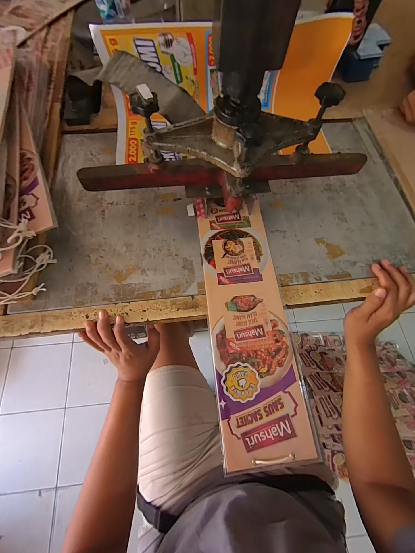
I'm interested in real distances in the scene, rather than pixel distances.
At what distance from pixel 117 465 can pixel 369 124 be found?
900 mm

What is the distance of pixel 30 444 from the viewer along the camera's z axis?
41.37 inches

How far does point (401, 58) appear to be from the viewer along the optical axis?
68.5cm

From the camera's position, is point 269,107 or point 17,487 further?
point 17,487

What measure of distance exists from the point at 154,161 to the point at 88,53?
0.46 meters

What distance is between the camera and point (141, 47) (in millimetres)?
442

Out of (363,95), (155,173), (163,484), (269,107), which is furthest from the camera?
(363,95)

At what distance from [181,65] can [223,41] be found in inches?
13.19

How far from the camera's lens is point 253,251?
1.358ft

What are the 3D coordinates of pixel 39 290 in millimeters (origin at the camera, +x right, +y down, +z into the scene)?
(-272, 23, 368)

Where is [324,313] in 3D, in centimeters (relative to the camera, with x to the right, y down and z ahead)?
(65.3, 20.7, 126.3)

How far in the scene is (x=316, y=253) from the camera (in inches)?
16.81

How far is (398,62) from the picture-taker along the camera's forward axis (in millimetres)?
671

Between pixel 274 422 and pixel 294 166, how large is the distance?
410 mm

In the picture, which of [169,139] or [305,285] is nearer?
[169,139]

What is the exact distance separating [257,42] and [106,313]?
0.38 metres

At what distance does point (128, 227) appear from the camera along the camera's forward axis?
0.43 metres

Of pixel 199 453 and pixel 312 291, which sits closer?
pixel 312 291

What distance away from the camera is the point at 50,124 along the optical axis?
510 mm

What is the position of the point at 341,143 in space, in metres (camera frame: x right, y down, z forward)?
(0.313, -0.311, 0.532)

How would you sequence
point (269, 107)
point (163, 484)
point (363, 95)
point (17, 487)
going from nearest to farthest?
point (163, 484) → point (269, 107) → point (363, 95) → point (17, 487)

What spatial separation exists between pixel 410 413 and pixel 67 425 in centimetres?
160.5

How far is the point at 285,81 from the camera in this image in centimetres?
50.1
